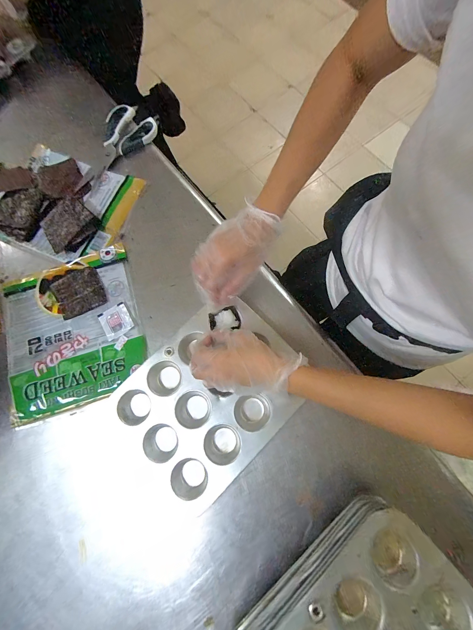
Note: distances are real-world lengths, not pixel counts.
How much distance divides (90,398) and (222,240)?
287 mm

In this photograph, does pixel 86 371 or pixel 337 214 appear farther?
pixel 337 214

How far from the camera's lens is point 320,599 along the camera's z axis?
0.24 meters

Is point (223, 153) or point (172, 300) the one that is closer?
point (172, 300)

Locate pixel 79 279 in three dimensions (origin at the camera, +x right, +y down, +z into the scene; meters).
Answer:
(-0.248, -0.058, 0.407)

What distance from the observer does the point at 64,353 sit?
0.38 metres

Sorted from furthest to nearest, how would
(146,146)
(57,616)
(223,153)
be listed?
(223,153) > (146,146) > (57,616)

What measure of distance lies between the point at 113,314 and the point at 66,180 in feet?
0.88

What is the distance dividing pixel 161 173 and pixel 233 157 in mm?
1475

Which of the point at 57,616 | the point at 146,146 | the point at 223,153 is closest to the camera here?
the point at 57,616

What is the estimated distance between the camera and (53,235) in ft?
1.35

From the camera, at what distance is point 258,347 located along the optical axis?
0.30 m

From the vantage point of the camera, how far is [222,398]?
0.34 m

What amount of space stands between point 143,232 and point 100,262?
0.09 metres

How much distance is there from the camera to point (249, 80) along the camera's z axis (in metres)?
1.70

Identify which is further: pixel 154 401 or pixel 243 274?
pixel 154 401

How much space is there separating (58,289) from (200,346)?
25.9 centimetres

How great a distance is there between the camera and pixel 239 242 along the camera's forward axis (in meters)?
0.30

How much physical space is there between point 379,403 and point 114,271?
404 mm

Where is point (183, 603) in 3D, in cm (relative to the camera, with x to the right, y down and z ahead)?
(-6.3, 34.2, 30.7)

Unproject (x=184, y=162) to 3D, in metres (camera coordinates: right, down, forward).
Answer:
(-0.326, -0.959, 1.591)

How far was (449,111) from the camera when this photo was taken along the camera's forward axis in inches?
6.19

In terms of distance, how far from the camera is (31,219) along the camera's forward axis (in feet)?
1.40
